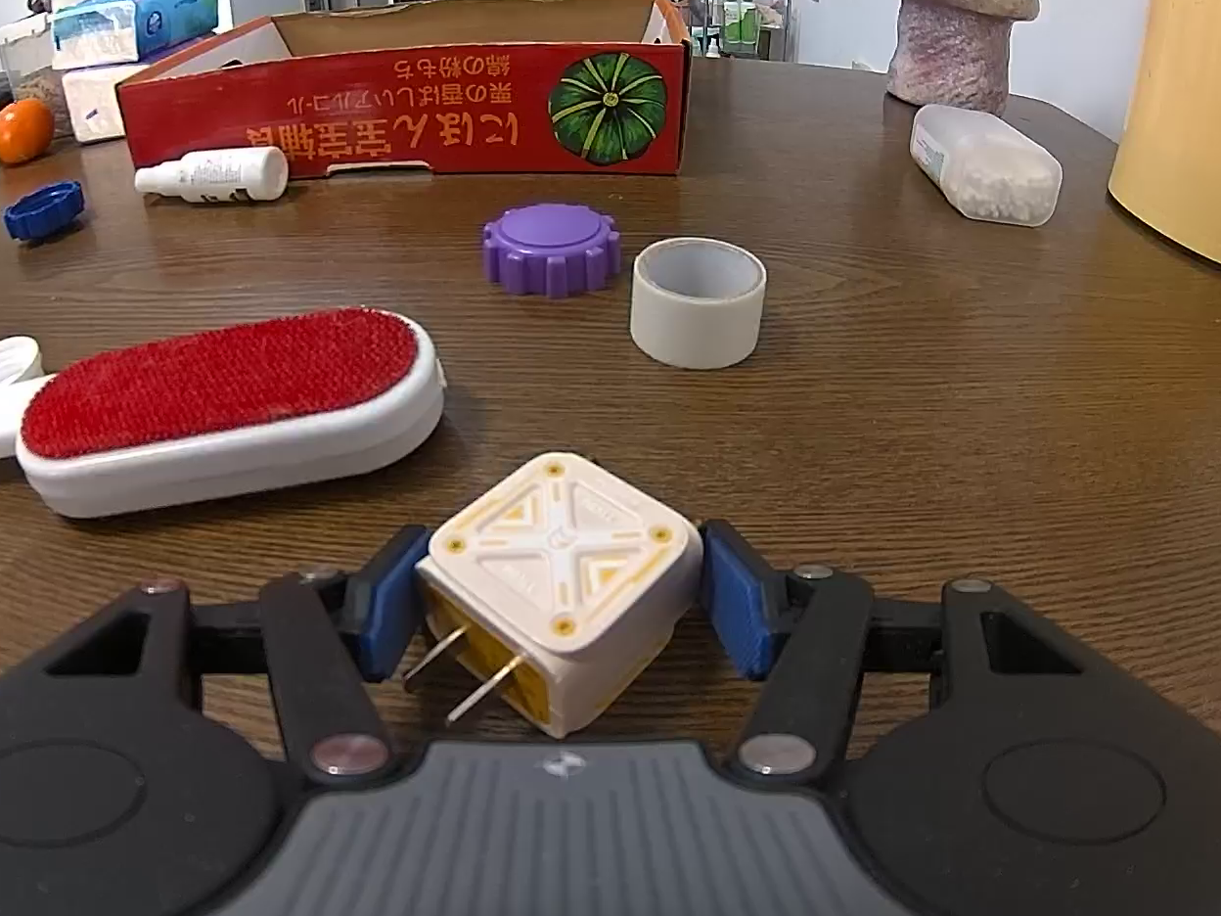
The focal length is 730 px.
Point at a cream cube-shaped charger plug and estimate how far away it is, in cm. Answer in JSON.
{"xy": [556, 587], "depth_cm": 11.4}
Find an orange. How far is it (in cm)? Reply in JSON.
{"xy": [23, 128], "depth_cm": 47.5}
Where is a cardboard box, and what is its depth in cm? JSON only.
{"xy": [551, 84], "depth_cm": 34.1}
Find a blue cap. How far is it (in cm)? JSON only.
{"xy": [45, 211], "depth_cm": 33.2}
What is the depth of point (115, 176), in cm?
42.5
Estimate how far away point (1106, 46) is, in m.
0.58
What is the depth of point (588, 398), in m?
0.22
